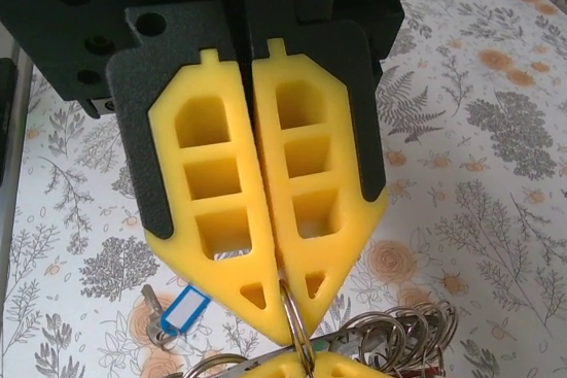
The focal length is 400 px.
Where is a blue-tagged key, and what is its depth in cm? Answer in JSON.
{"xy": [179, 314], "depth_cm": 30.7}
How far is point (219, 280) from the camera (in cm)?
8.5
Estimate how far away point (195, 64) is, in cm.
8.4
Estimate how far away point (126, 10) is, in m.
0.087
